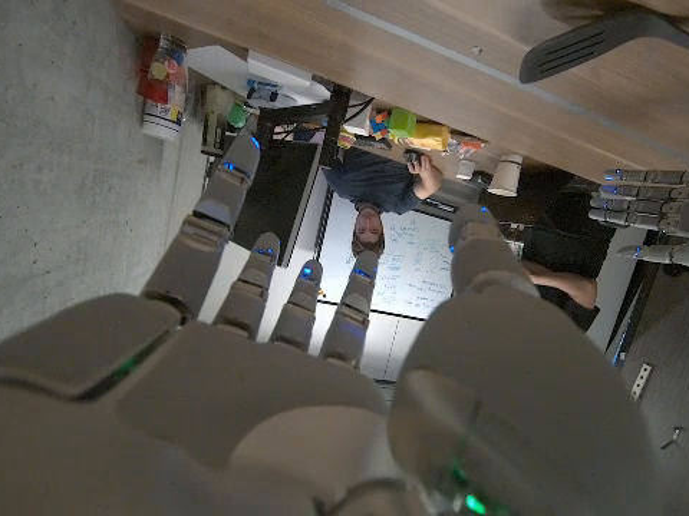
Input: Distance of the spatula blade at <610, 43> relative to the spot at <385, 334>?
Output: 98.5 in
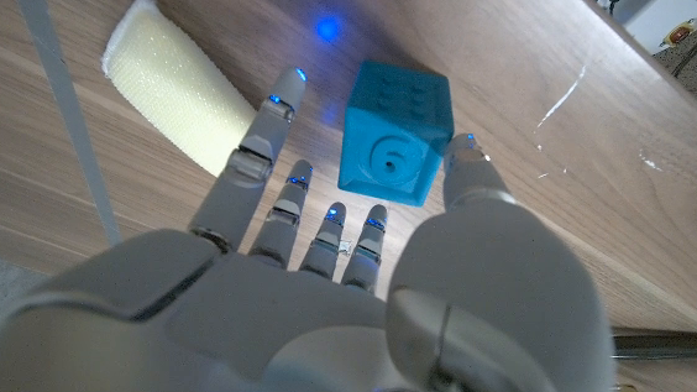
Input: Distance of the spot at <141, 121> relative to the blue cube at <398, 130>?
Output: 8.8 in
